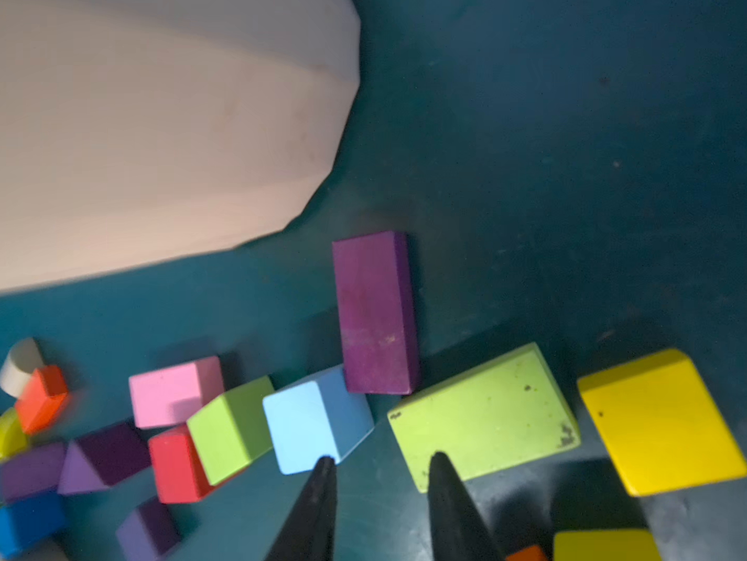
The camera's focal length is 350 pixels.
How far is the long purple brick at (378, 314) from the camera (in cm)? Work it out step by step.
True size ≈ 3.0 cm
Edges: (339, 318), (413, 311)
Apparent size = sqrt((413 - 339)^2 + (318 - 311)^2) = 74 px
Depth = focal length * true size / apparent size = 350 * 3.0 / 74 = 14.2 cm
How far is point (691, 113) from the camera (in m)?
0.106
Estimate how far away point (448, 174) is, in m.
0.138
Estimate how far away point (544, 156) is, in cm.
12.4
